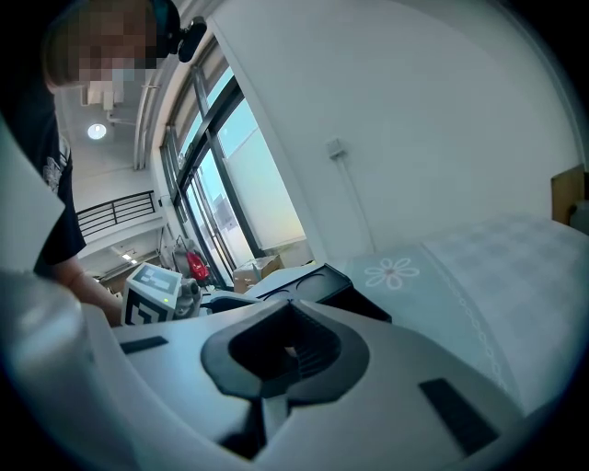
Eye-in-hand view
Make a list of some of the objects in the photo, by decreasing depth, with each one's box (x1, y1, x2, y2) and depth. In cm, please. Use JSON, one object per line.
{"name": "red bag", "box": [187, 252, 209, 281], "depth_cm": 219.9}
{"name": "cardboard box", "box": [233, 255, 283, 293], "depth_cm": 118.9}
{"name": "black plastic tray", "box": [258, 264, 392, 323], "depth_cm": 30.6}

